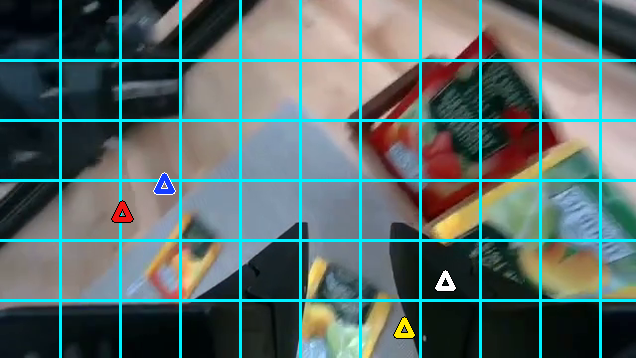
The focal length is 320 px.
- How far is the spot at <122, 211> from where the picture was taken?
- 389 millimeters
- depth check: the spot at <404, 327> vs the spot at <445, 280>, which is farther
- the spot at <404, 327>
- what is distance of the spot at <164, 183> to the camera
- 372 millimeters
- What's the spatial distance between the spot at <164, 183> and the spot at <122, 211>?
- 71 millimeters
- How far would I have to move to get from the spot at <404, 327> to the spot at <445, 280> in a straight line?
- 156 millimeters
